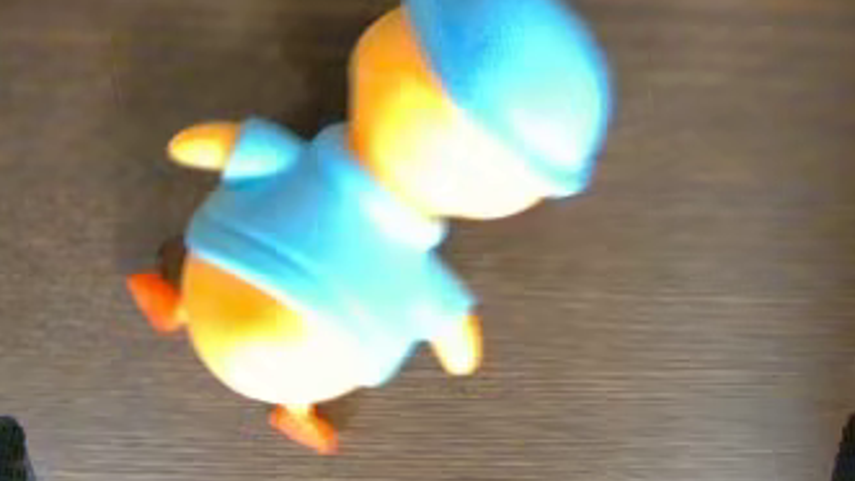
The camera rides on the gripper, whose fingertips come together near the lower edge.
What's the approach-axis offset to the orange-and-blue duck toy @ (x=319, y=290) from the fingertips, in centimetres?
About 6.6 cm.
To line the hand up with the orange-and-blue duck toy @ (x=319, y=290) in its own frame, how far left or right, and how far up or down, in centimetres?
Left by 2.4 cm / down by 2.3 cm.
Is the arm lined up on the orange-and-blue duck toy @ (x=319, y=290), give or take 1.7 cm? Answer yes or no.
No.
